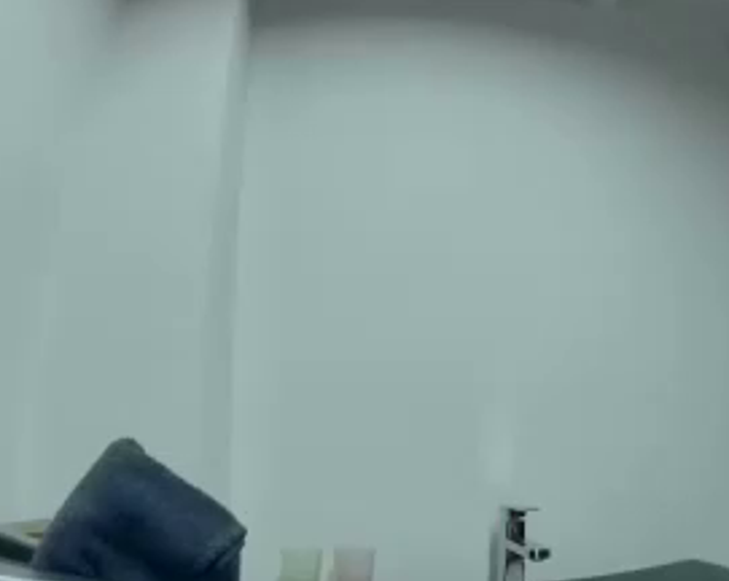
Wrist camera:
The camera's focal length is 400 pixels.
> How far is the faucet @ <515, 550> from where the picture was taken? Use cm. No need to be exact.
About 62 centimetres
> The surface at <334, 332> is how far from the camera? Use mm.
About 846 millimetres
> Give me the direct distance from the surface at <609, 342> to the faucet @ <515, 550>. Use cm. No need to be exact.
About 52 centimetres
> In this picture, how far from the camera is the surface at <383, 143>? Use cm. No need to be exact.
About 107 centimetres
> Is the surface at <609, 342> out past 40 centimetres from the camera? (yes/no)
Yes
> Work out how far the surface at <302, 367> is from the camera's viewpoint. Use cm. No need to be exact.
About 81 centimetres
